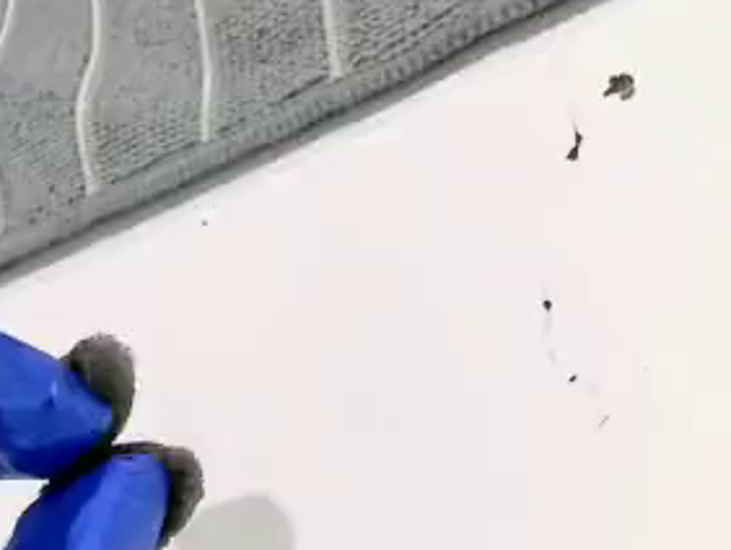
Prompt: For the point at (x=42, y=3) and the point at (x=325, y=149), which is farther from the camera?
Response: point at (x=42, y=3)

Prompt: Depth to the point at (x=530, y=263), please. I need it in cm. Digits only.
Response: 14.6

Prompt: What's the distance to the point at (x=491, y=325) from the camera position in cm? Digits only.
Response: 14.6

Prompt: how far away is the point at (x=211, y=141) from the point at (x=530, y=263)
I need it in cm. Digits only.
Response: 6.3

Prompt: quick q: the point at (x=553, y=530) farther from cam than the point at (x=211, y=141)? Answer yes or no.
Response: no

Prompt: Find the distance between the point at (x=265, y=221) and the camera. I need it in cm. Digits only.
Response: 17.5

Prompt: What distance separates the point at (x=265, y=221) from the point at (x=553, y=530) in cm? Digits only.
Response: 6.7

